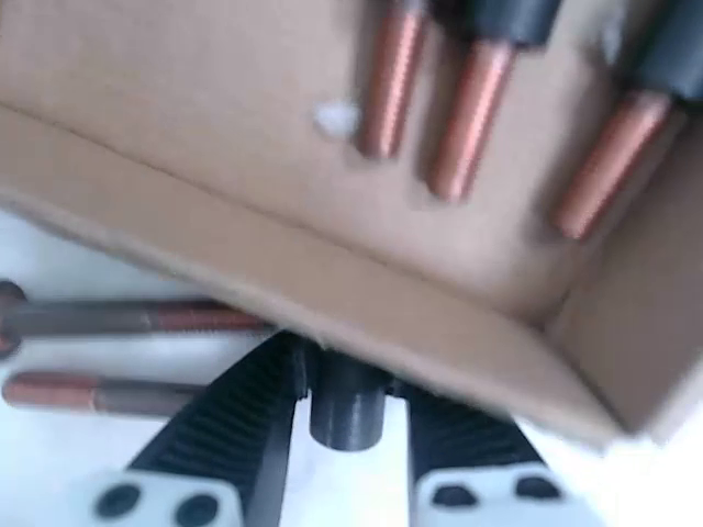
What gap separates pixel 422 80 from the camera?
4.10 inches

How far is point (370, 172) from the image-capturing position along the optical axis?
111 mm

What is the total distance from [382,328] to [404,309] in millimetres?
14

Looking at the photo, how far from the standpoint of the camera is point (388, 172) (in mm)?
111

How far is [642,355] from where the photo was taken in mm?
89

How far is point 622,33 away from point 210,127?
0.09 metres

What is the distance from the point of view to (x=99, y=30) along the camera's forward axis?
104mm

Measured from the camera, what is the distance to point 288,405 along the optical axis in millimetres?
109

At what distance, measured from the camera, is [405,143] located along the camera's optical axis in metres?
0.11

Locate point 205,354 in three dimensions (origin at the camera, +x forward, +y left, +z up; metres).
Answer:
(0.133, 0.042, -0.024)

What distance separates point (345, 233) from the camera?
0.12 metres

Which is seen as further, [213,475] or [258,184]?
[258,184]

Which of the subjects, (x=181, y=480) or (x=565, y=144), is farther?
(x=565, y=144)

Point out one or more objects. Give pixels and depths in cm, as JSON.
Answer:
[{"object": "dark sleeve", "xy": [348, 424], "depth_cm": 11.9}]

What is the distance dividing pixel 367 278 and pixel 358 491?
76 mm

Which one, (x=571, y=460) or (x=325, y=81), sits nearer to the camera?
(x=325, y=81)

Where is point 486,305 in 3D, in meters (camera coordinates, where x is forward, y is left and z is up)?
(0.120, -0.030, -0.010)

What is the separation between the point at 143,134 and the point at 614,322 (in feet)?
0.35
